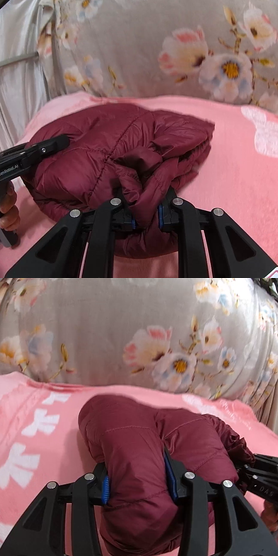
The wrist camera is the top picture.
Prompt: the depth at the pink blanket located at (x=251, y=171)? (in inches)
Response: Estimated at 7.0 in.

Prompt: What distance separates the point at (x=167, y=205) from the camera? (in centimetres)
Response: The point at (x=167, y=205) sits about 7.4 cm away.

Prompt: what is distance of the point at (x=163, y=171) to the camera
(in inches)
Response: The depth is 3.5 in.

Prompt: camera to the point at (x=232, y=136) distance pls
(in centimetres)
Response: 26.8 cm or so.

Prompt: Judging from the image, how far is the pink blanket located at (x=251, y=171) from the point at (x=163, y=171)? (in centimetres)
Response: About 21.5 cm.

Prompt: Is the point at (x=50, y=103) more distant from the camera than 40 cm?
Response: Yes.

